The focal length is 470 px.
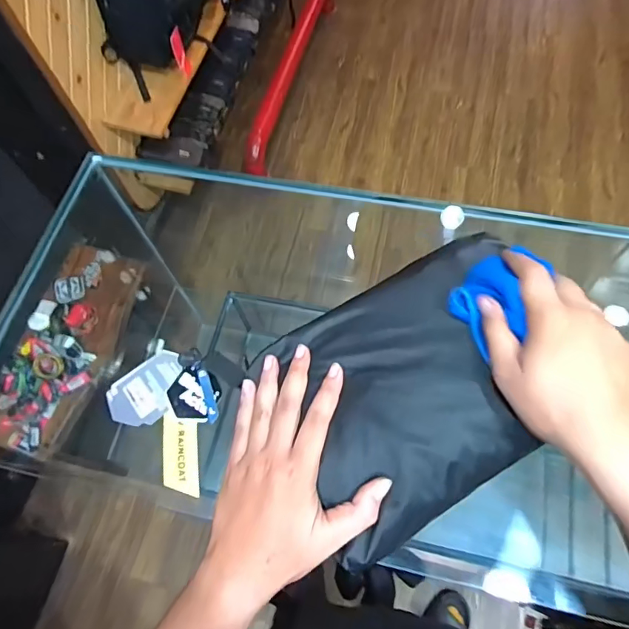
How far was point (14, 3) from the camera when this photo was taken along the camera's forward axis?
3.760 feet

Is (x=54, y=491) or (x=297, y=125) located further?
(x=297, y=125)

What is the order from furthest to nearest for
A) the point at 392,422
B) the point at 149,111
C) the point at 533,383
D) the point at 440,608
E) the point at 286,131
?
the point at 286,131 > the point at 149,111 > the point at 440,608 > the point at 392,422 > the point at 533,383

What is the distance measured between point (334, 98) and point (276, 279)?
42.68 inches

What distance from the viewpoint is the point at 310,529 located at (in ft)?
1.247

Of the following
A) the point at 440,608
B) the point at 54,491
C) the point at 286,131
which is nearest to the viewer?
the point at 440,608

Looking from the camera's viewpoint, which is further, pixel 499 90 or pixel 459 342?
pixel 499 90

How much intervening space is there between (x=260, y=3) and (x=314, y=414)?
2306mm

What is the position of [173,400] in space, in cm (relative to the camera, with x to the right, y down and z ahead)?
(-14.4, 8.8, 47.7)

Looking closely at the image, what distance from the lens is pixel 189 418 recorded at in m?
0.477

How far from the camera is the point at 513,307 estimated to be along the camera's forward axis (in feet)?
1.248

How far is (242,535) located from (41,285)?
1.299 meters

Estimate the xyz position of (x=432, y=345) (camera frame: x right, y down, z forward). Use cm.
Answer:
(10.6, 2.7, 41.9)

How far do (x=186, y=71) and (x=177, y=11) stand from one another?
0.184 meters

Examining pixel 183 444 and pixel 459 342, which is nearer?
pixel 459 342

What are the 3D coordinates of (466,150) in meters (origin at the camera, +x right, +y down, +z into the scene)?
(0.725, -0.781, 2.232)

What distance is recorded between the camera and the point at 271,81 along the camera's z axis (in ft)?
7.567

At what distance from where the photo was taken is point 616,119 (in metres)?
2.292

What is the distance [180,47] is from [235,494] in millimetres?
1486

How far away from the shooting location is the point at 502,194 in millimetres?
2126

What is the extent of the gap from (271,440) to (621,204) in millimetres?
2163

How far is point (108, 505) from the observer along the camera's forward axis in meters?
1.676

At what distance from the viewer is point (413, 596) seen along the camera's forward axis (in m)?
1.512
